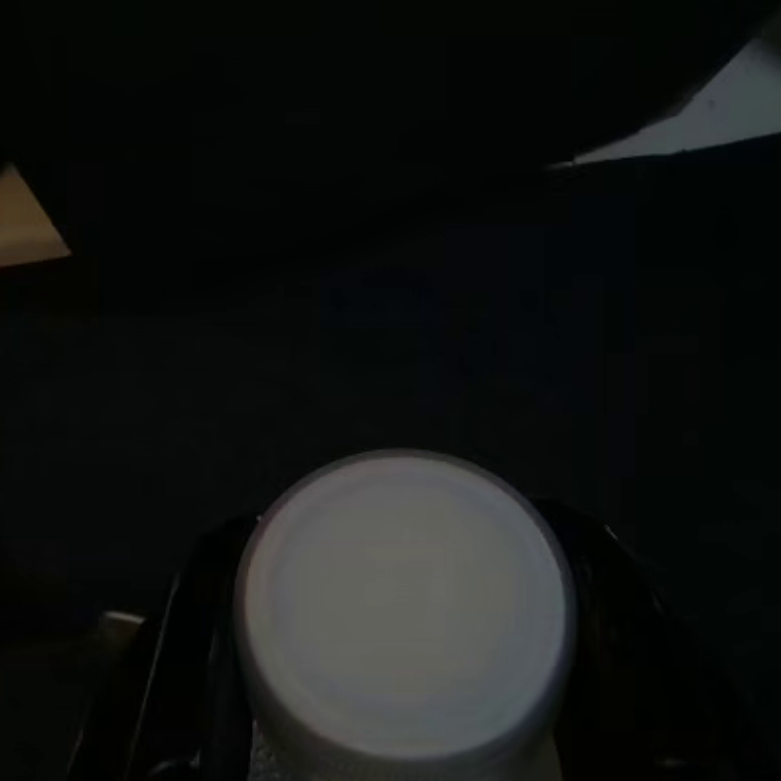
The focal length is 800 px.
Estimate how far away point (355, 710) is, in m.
0.07
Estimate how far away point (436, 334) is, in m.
0.68
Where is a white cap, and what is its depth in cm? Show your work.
Pixel: (405, 590)
Endpoints: (237, 638), (572, 638)
Span in the image = 572 - 237 = 335 px
True span: about 3.2 cm
Distance from the camera = focal length * true span / span in the image = 800 * 3.2 / 335 = 7.6 cm
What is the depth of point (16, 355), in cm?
65.7
